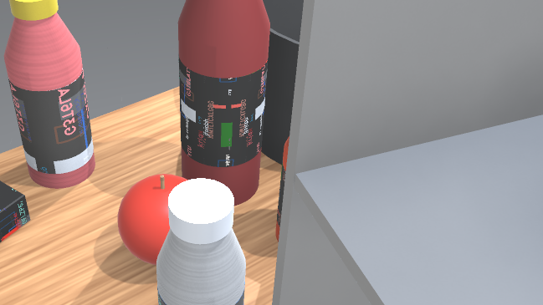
> The bottle seen at (201,278) vs pixel (123,104): is the first one nearer the camera?
yes
> What depth does the camera see pixel (212,266) at? I need it in inches. Digits only.
12.3
> Estimate depth: pixel (224,148). I need it in inches. Digits only.
18.5
> Give me the direct distance from pixel (236,30) to the bottle seen at (201,278). I need it in inches. Digits only.
6.6
